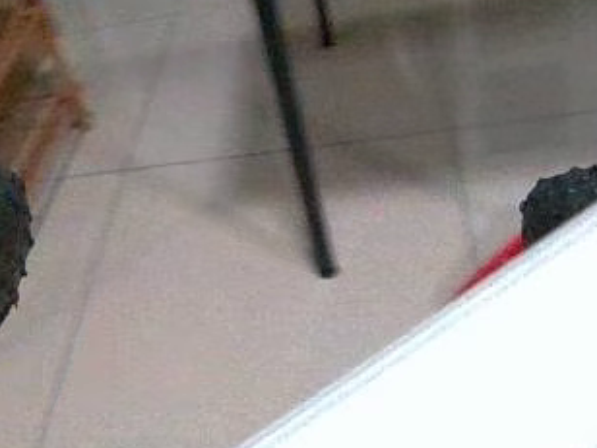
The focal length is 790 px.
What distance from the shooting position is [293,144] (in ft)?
3.095

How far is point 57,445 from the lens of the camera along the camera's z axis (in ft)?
3.283

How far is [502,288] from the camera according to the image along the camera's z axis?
80 millimetres

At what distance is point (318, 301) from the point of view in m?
1.079

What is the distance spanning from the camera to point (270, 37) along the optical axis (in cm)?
85.4

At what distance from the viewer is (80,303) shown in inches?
45.37

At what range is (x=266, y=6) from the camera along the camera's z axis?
834 mm
